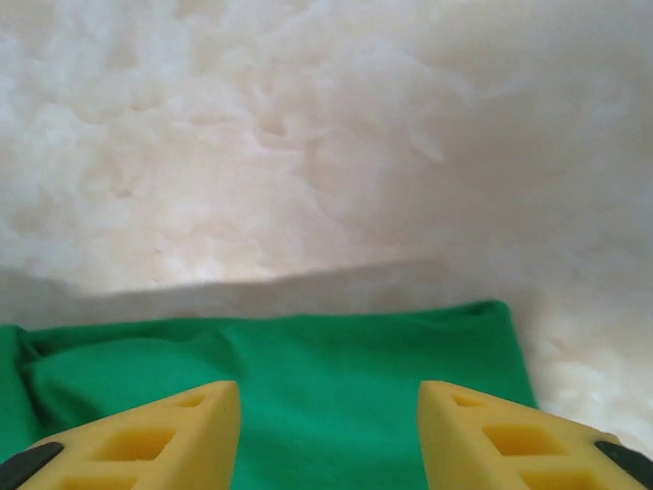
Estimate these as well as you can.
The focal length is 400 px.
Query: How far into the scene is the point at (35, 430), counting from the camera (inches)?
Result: Roughly 7.1 in from the viewpoint.
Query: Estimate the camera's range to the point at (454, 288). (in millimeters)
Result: Close to 153 mm.
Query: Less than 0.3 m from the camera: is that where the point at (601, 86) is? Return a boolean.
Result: true
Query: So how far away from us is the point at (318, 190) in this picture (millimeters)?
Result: That's 171 mm.
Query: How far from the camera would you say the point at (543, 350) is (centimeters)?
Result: 14.3 cm, roughly.
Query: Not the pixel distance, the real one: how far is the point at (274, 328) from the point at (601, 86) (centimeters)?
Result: It comes to 15.0 cm.
